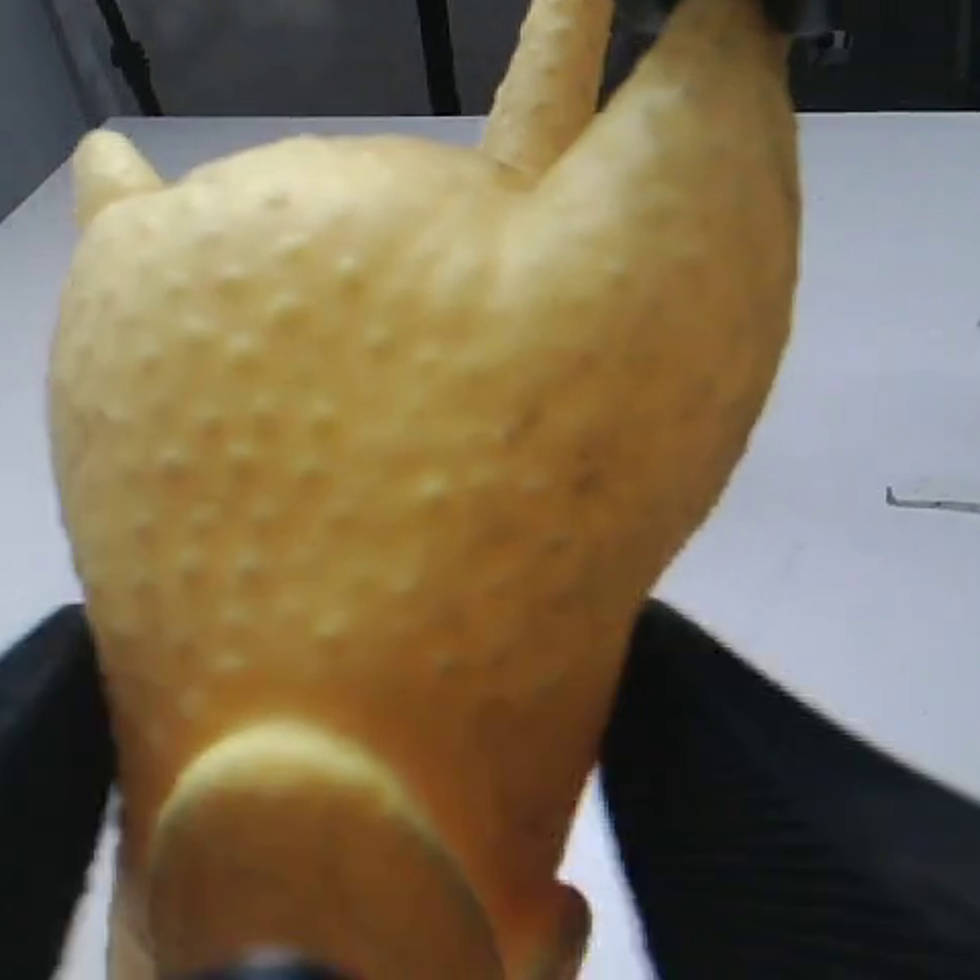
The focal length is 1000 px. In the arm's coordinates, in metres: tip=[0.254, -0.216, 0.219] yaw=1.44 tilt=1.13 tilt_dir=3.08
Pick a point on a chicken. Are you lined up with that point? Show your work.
Chicken: pixel (403, 403)
Where the gripper would land if it went straight down: (365, 712)
Gap right in the image ≈ 0.010 m
Gap up in the image ≈ 0.002 m
Image right, in the arm's axes = (cos(yaw), sin(yaw)) = (cos(1.44), sin(1.44)) = (0.130, 0.991)
Image up, in the arm's axes = (-sin(yaw), cos(yaw)) = (-0.991, 0.130)
Move = gap right × image right + gap up × image up = 0.010 × (0.130, 0.991) + 0.002 × (-0.991, 0.130) = (-0.001, 0.010) m
Target = tip + move = (0.254, -0.216) + (-0.001, 0.010) = (0.253, -0.206) m
Length of the move = √((-0.001)² + 0.010²) = 0.010 m
Lined up (within 0.02 m)? 0.010 < 0.02, so yes
